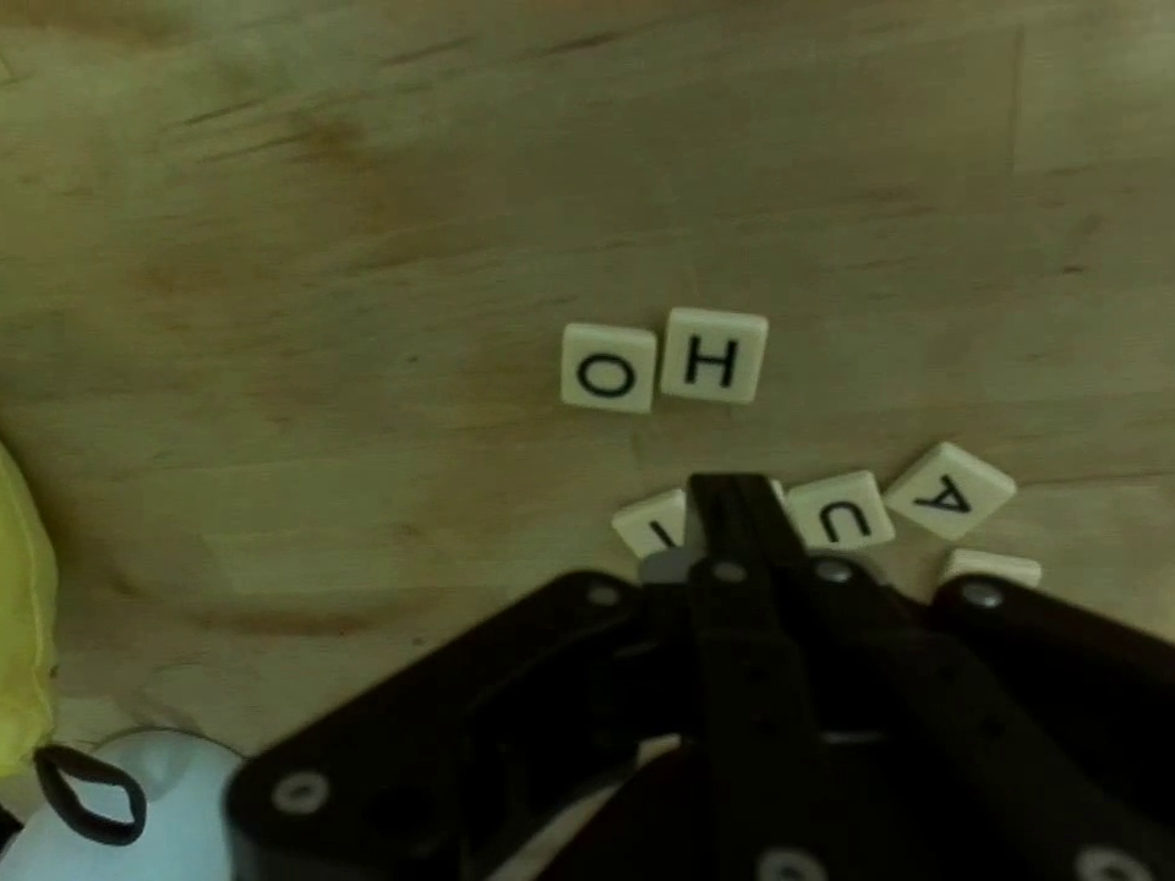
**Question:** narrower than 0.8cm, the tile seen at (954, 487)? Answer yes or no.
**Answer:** no

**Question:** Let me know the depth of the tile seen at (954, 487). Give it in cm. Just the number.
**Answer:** 18.6

